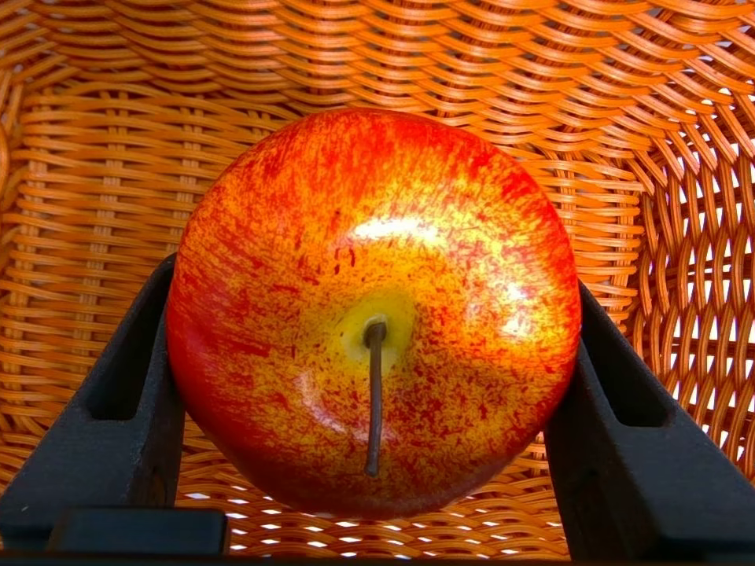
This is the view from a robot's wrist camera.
The apple less wide than 20 cm?
yes
How far from the camera would you say the apple is? Give it in cm. Tell me briefly.
In this image, the depth of the apple is roughly 7.4 cm.
